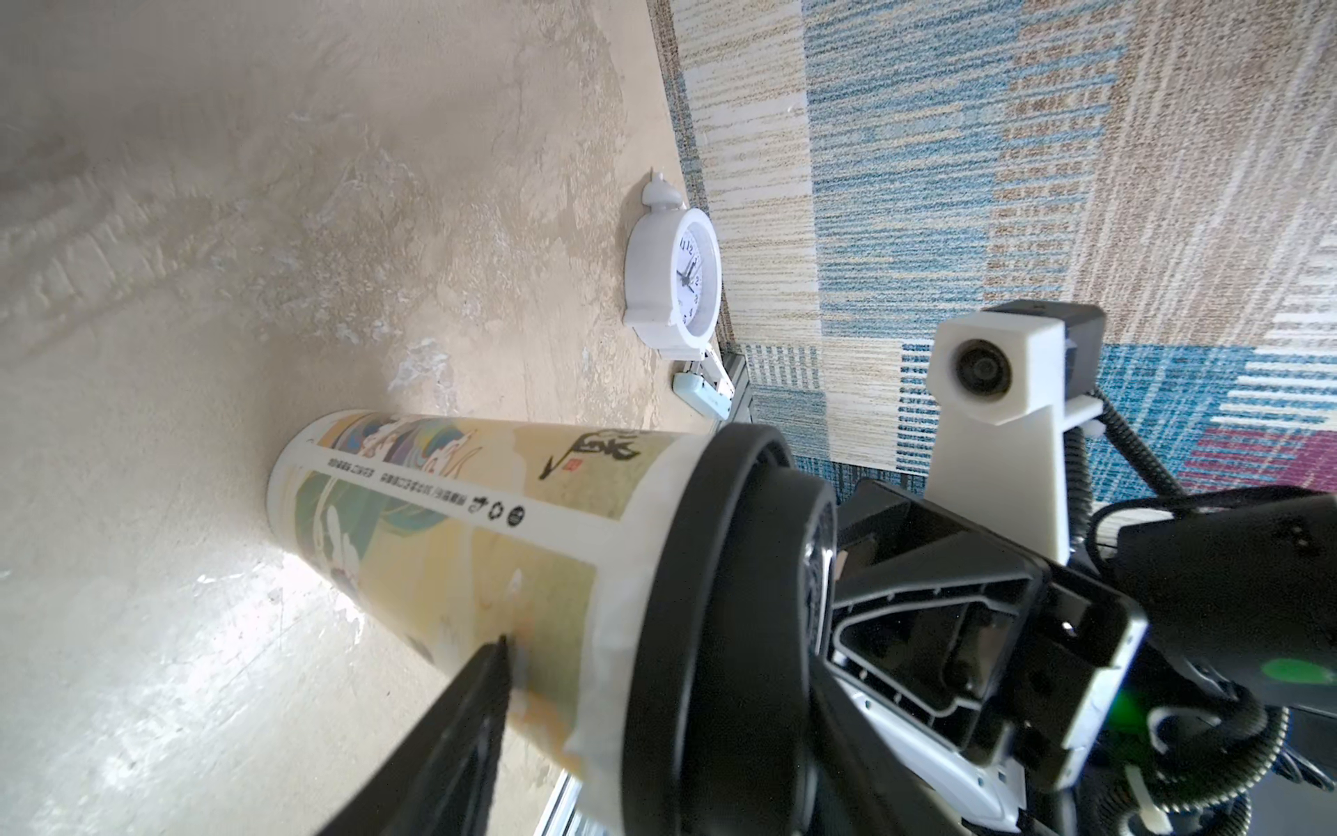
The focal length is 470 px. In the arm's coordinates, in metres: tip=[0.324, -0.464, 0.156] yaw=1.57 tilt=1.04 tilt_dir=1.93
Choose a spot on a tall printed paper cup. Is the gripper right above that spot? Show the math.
Tall printed paper cup: at (485, 529)
Spot straight below the gripper: (310, 519)
Offset right in the picture: about -0.011 m, ignoring height (the point only appears right of the landing spot because of the viewpoint)
Offset up in the picture: about 0.025 m, ignoring height (the point only appears below the landing spot because of the viewpoint)
Picture right, in the arm's axes = (cos(yaw), sin(yaw)) = (cos(1.57), sin(1.57)) = (0.001, 1.000)
Picture up, in the arm's axes = (-sin(yaw), cos(yaw)) = (-1.000, 0.001)
Move = offset right * picture right + offset up * picture up = -0.011 * (0.001, 1.000) + 0.025 * (-1.000, 0.001) = (-0.025, -0.011) m
Target = tip + move = (0.324, -0.464) + (-0.025, -0.011) = (0.299, -0.475) m
Distance to move = sqrt((-0.025)^2 + (-0.011)^2) = 0.027 m
Lined up (within 0.02 m)? 0.027 >= 0.02, so no
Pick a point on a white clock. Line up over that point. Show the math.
White clock: at (675, 285)
Spot straight below the gripper: (310, 519)
Offset right in the picture: about 0.241 m
Offset up in the picture: about 0.092 m
Picture right, in the arm's axes = (cos(yaw), sin(yaw)) = (cos(1.57), sin(1.57)) = (0.001, 1.000)
Picture up, in the arm's axes = (-sin(yaw), cos(yaw)) = (-1.000, 0.001)
Move = offset right * picture right + offset up * picture up = 0.241 * (0.001, 1.000) + 0.092 * (-1.000, 0.001) = (-0.092, 0.241) m
Target = tip + move = (0.324, -0.464) + (-0.092, 0.241) = (0.232, -0.223) m
Distance to move = sqrt((-0.092)^2 + 0.241^2) = 0.258 m
Lined up before moving (within 0.02 m)? 0.258 >= 0.02, so no
